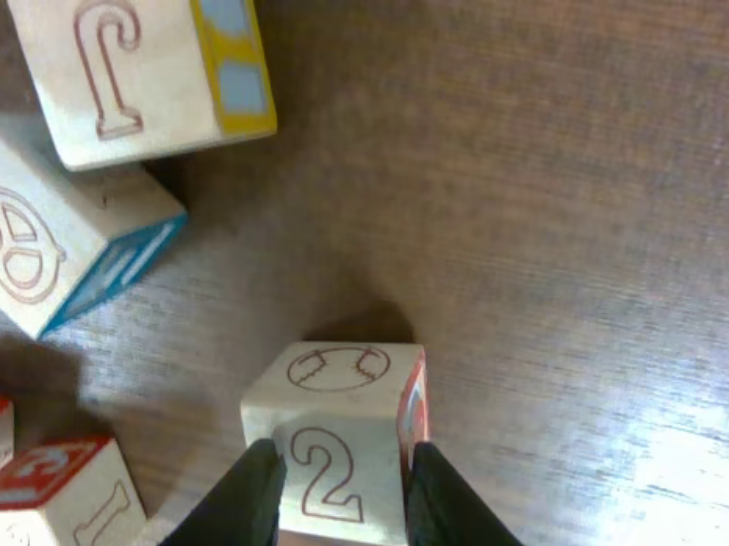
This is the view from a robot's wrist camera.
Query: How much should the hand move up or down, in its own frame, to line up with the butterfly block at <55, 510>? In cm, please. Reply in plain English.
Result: Approximately 2.8 cm down.
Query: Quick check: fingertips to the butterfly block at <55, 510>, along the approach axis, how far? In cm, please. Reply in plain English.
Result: About 1.3 cm.
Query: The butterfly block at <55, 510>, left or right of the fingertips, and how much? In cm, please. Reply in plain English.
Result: It's 6.8 cm to the left.
